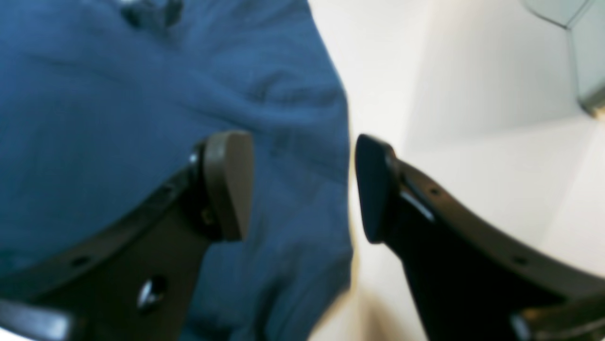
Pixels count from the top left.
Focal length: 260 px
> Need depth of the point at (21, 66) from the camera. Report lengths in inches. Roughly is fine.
10 inches
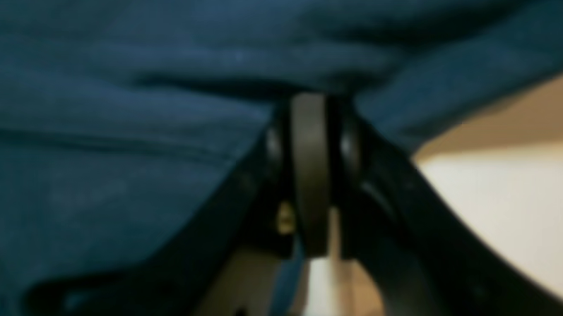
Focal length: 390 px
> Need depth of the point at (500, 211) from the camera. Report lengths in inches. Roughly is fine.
4 inches
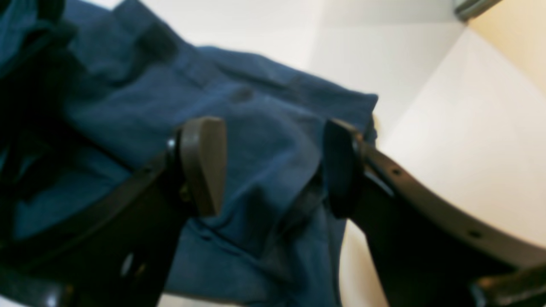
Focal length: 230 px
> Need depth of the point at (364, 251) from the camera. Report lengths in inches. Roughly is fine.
8 inches
